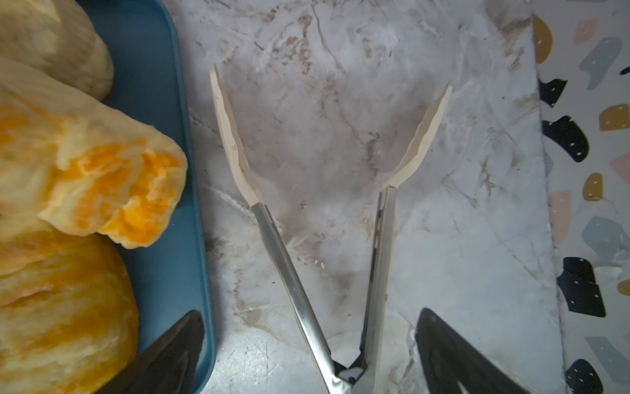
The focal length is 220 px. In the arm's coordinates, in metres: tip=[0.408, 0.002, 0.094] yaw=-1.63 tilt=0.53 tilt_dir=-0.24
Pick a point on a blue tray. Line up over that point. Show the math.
Blue tray: at (134, 26)
Going straight down, the gripper lands at: (301, 289)
Offset right in the image ≈ -0.113 m
Offset up in the image ≈ 0.165 m
Image right, in the arm's axes = (cos(yaw), sin(yaw)) = (cos(-1.63), sin(-1.63)) = (-0.059, -0.998)
Image up, in the arm's axes = (-sin(yaw), cos(yaw)) = (0.998, -0.059)
Move = offset right × image right + offset up × image up = -0.113 × (-0.059, -0.998) + 0.165 × (0.998, -0.059) = (0.171, 0.103) m
New position = tip + move = (0.408, 0.002) + (0.171, 0.103) = (0.579, 0.105) m
Length of the move = √(0.171² + 0.103²) = 0.200 m
Already lined up (within 0.02 m)? 0.200 ≥ 0.02, so no
